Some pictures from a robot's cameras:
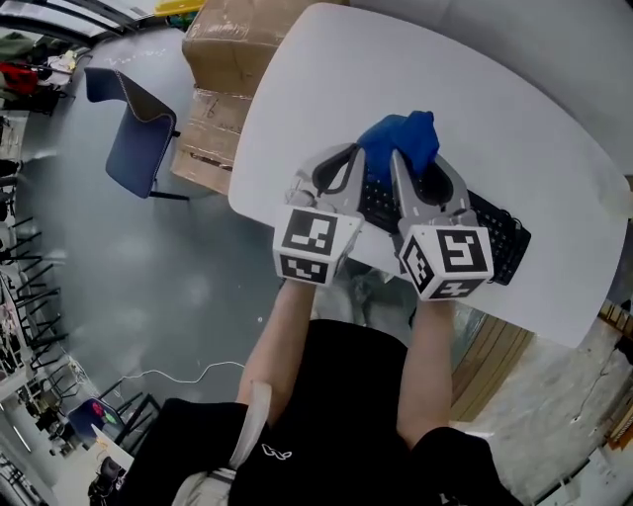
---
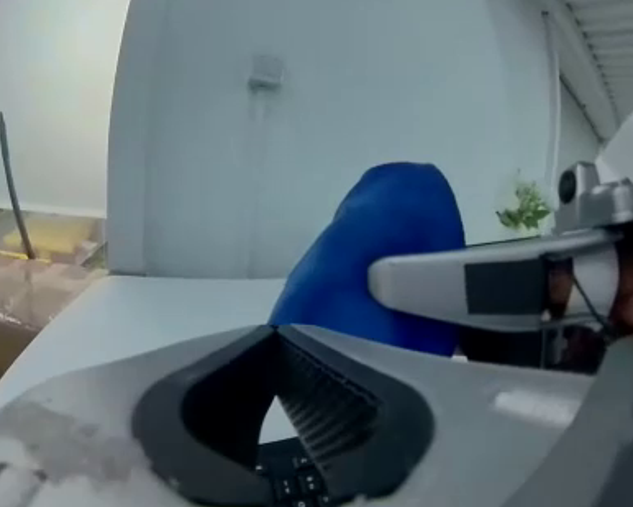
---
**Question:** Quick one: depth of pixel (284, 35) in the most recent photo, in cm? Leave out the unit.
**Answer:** 47.7

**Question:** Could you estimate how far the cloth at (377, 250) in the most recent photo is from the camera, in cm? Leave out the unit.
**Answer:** 12.6

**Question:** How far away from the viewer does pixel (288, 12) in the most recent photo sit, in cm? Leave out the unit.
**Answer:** 45.4

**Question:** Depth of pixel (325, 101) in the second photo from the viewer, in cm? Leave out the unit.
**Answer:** 59.0

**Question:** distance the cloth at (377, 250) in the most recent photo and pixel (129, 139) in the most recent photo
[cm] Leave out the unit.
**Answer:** 58.3

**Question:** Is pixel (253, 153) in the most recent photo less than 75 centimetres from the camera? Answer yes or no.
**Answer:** yes

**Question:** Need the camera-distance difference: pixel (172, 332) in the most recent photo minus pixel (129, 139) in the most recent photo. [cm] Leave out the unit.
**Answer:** -8.6

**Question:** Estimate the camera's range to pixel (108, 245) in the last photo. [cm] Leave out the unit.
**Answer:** 47.5

